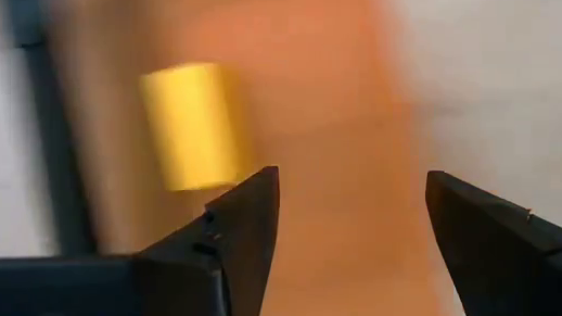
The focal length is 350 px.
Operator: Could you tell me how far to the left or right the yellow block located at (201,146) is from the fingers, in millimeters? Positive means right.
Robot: -70
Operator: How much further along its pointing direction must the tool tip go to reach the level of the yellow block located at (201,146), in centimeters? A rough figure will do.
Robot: 6
